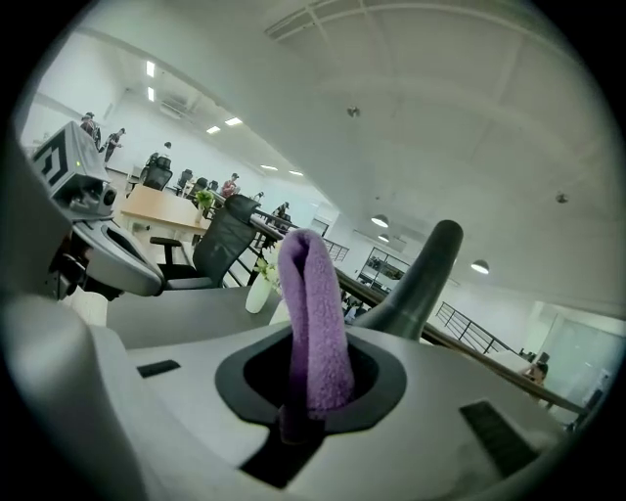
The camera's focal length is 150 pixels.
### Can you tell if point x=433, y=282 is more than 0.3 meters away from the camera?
no

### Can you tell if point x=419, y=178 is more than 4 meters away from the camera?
no

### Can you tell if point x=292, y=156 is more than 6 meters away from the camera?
no

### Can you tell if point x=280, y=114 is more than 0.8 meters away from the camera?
yes

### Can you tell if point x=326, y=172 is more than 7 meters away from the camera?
no

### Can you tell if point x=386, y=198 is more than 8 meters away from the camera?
no

